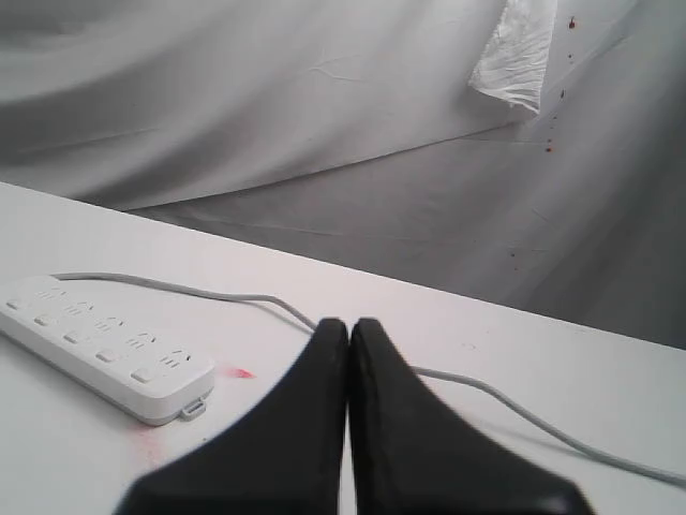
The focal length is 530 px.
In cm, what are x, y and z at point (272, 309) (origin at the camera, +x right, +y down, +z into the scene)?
(-8.0, 8.5, 60.3)

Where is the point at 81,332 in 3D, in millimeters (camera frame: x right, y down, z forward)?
(-226, 84, 462)

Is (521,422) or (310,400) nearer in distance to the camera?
(310,400)

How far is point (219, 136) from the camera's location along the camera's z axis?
1320 millimetres

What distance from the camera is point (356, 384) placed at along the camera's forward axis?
97 millimetres

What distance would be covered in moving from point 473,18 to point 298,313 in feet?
2.84

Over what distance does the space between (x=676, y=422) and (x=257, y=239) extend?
1052 mm

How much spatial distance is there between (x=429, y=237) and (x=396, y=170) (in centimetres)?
18.9

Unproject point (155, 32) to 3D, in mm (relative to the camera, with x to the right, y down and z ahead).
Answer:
(-442, -479, 1262)

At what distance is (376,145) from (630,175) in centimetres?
59.0

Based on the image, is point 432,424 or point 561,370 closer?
point 432,424

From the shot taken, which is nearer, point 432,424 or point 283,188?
point 432,424

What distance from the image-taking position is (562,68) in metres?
1.18

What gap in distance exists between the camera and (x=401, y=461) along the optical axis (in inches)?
2.42

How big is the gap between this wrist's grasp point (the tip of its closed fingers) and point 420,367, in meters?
0.43

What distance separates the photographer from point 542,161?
1.24 metres

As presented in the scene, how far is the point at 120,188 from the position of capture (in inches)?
55.09

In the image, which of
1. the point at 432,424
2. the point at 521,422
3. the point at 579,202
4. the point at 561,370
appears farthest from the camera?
the point at 579,202

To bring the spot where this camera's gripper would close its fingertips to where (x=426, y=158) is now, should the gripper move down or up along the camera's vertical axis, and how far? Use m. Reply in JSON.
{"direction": "up", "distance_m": 0.217}

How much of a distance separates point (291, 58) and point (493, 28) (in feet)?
1.50

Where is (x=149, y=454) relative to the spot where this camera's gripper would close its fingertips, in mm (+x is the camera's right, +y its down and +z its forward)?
(-140, 123, 261)

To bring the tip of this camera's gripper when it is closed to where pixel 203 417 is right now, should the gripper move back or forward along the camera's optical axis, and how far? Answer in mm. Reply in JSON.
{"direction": "forward", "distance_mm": 303}

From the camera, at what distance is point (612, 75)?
1176 mm

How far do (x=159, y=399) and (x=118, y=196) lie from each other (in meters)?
1.13

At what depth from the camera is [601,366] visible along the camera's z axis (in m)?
0.59

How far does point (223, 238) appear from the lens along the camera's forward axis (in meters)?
0.78

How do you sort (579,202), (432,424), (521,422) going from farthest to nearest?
(579,202)
(521,422)
(432,424)
